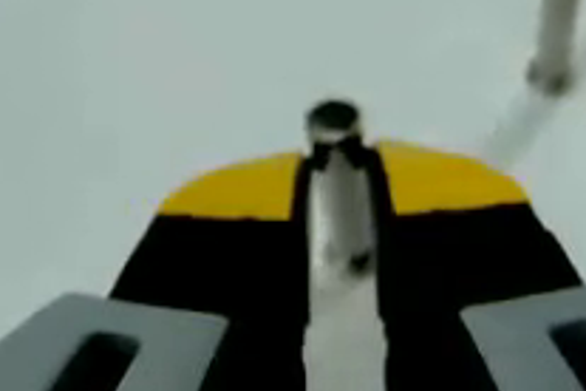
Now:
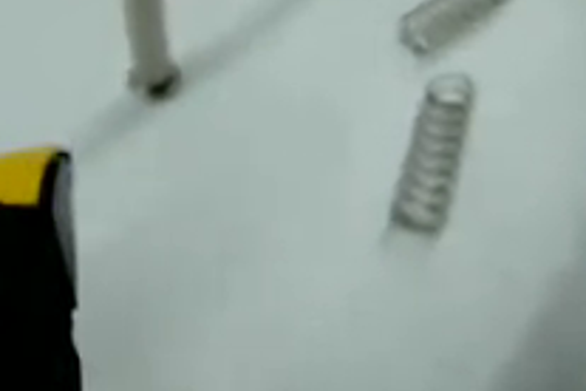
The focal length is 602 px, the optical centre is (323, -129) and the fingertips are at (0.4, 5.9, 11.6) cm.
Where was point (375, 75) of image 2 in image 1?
out of view
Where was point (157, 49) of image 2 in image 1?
[358, 226]
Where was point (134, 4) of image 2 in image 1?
[331, 183]
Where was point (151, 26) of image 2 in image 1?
[351, 205]
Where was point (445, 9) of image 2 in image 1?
out of view
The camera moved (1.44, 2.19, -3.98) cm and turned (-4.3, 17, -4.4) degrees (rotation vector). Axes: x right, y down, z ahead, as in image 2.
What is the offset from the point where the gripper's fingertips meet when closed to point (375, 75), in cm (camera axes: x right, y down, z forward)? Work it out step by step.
Same point in image 1: out of view, so can't triangulate
Depth ≈ 19.0 cm
Right of the camera ≈ 1.7 cm
Down from the camera ≈ 6.7 cm
Offset = (right, down, depth) - fingertips = (1.7, 6.7, 19.0) - (0.4, 5.9, 11.6) = (1.3, 0.8, 7.4) cm
Between the fingers? no
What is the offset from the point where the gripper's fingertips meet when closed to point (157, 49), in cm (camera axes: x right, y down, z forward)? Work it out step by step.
Same point in image 1: (358, 226)
Lens distortion: too large to triangulate
Depth ≈ 16.4 cm
Right of the camera ≈ -4.8 cm
Down from the camera ≈ 5.1 cm
Offset = (right, down, depth) - fingertips = (-4.8, 5.1, 16.4) - (0.4, 5.9, 11.6) = (-5.2, -0.8, 4.8) cm
Between the fingers? no
